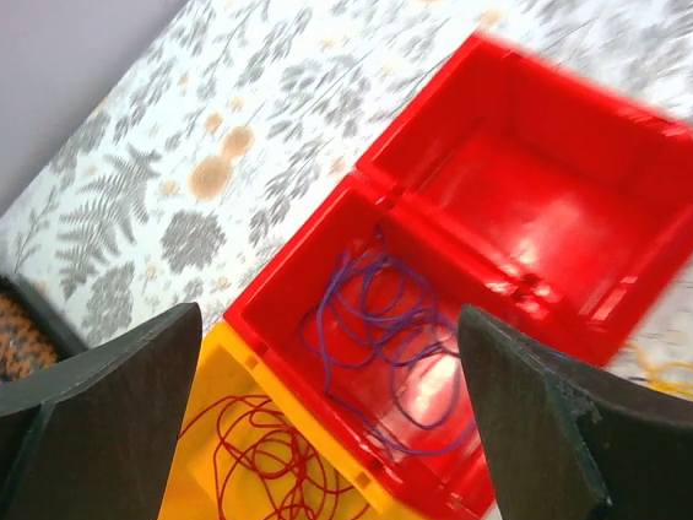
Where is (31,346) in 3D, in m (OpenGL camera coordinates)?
(-0.247, -0.068, -0.367)

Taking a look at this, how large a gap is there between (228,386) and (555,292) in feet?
0.668

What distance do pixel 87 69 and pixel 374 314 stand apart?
38.6 centimetres

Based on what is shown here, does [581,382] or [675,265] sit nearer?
[581,382]

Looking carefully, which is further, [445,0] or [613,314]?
[445,0]

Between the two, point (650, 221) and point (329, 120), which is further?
point (329, 120)

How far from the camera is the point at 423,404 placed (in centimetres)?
31.3

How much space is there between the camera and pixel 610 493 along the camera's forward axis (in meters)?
0.070

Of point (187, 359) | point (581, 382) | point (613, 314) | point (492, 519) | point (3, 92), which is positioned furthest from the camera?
point (3, 92)

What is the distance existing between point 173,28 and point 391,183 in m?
0.360

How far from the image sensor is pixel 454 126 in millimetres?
341

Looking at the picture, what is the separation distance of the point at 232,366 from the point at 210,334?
28 mm

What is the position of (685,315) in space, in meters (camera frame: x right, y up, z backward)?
(0.204, -0.034, -0.293)

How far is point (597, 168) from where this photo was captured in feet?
1.030

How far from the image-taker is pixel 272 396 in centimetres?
26.4

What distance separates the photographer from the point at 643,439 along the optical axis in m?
0.063

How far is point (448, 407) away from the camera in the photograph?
30.9cm

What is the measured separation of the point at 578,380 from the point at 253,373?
0.688 feet

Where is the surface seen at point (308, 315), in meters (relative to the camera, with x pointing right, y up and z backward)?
(-0.027, -0.039, -0.339)

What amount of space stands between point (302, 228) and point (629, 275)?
0.187 m

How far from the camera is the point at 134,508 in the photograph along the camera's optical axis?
0.100 meters

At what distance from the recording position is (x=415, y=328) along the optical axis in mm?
330

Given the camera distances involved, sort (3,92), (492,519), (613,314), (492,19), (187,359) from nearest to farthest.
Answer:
(187,359)
(613,314)
(492,519)
(492,19)
(3,92)
